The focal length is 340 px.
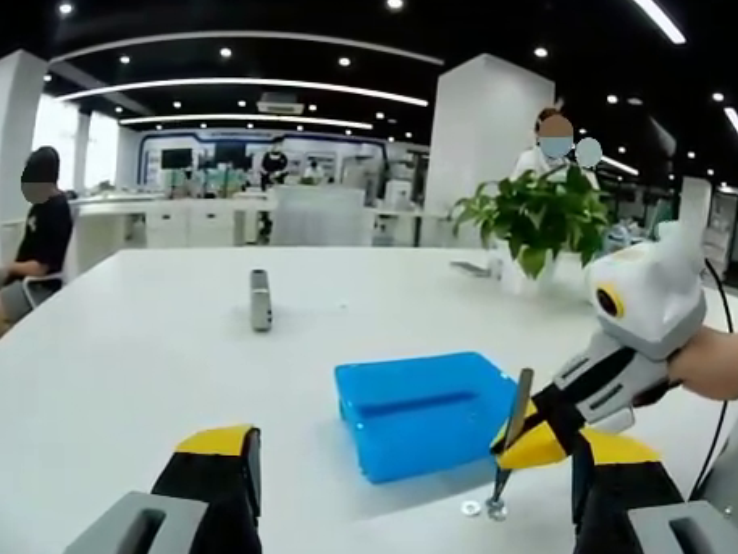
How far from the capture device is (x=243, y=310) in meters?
0.580

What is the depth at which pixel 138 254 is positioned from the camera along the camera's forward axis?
90.1cm

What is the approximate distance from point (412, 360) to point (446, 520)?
175 mm

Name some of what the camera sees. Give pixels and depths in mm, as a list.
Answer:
- tweezers (514, 432): 203 mm
- container (425, 411): 341 mm

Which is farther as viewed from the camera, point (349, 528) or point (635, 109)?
point (635, 109)

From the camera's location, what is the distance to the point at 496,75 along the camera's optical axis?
9.130 ft

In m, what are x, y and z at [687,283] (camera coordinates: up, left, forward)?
(-0.005, -0.186, 0.136)

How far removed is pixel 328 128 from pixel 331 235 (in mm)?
3915

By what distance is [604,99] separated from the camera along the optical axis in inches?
117.57

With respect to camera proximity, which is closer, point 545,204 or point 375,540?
point 375,540

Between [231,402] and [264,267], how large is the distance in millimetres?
579

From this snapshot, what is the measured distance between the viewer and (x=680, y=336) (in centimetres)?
14.2

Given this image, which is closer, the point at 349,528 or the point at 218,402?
the point at 349,528

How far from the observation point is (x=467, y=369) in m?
0.369

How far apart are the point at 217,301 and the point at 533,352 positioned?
57.1 cm

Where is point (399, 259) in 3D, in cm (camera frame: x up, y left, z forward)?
(5.6, -9.7, 107.2)

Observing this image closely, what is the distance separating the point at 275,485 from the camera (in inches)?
9.20

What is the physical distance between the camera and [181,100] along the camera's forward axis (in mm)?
4592
